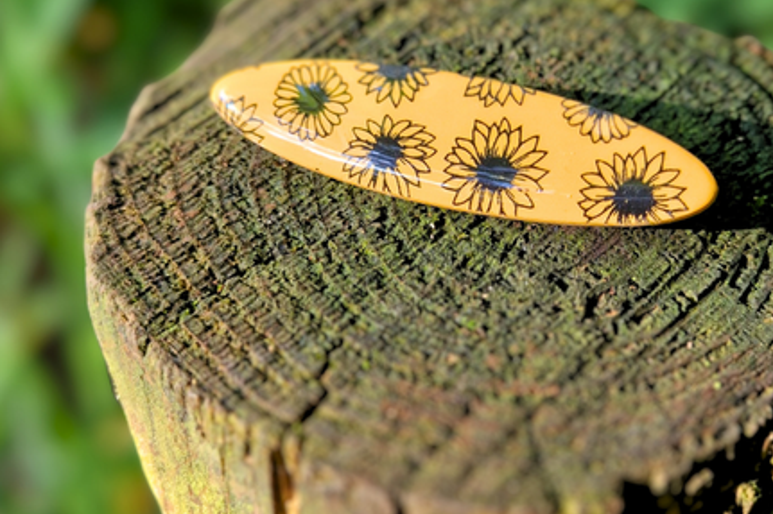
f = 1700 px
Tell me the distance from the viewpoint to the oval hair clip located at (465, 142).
About 25.7 cm.
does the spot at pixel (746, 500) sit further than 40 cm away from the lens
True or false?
false
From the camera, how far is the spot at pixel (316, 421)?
21.9 cm, roughly.
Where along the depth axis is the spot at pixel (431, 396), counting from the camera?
Somewhere near 22.3 cm.
